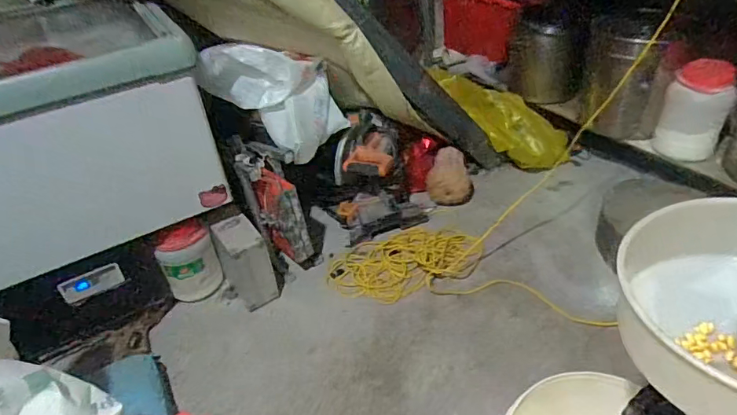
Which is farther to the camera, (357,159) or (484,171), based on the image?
(484,171)

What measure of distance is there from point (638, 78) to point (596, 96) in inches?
6.72

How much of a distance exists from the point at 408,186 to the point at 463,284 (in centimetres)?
57.7

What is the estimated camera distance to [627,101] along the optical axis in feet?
6.117

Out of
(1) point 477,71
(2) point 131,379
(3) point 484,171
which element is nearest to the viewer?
(2) point 131,379

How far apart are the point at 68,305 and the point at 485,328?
3.932 feet

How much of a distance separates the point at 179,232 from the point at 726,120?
1.888 metres

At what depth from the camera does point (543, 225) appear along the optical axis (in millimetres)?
1844

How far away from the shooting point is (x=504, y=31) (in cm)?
233.7

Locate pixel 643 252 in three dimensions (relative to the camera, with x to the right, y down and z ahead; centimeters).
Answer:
(30.7, 5.1, 54.4)

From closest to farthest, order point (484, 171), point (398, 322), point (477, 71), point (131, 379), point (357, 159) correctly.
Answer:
point (131, 379) → point (398, 322) → point (357, 159) → point (484, 171) → point (477, 71)

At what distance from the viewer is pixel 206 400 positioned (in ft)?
4.343

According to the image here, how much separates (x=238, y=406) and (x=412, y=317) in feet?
1.880

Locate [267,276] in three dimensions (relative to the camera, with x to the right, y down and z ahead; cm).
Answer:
(-32.6, 22.2, 157.1)

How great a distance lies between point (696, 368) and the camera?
0.406m

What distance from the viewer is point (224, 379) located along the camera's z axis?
1403 millimetres

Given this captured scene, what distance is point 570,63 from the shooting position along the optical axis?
6.590 ft

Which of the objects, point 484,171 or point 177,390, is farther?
point 484,171

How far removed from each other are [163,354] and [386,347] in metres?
0.664

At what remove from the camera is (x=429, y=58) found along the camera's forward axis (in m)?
2.701

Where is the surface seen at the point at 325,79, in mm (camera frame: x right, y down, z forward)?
(-151, -449, 1710)

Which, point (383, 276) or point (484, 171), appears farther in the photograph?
point (484, 171)

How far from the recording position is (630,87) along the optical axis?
181.6 centimetres
